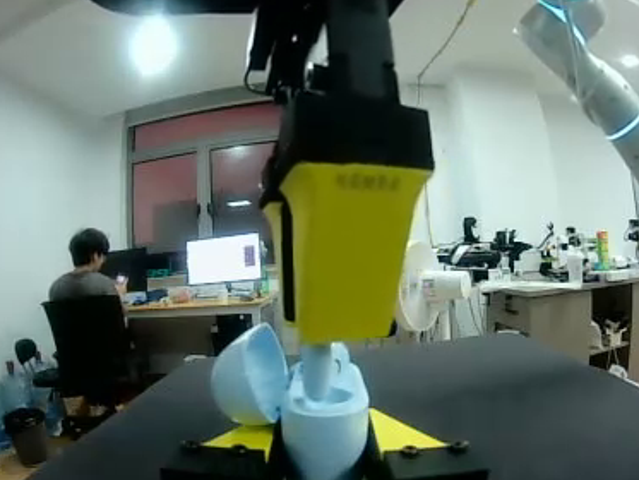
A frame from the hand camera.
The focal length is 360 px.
Quick check: how far is point [576, 114] from point [461, 158] in metres?
1.31 meters
Quick check: how far is point [550, 124] from point [216, 340] in metres?
3.11 meters
Quick check: how far is point [192, 324] from point [523, 60] in metres?
3.33 meters
Tell me the distance between the camera and point [550, 124]. Give it in metres.
2.52 meters
